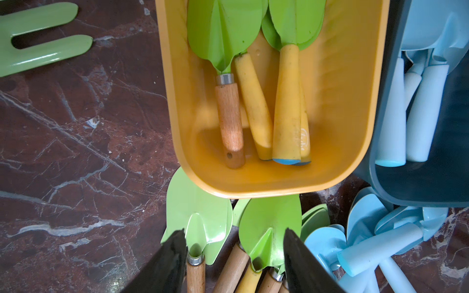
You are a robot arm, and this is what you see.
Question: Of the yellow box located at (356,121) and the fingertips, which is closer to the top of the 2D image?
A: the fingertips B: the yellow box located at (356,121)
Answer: B

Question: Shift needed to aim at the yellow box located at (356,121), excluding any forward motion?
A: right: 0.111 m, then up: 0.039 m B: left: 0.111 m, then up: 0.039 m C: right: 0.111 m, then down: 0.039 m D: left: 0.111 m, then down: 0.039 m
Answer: A

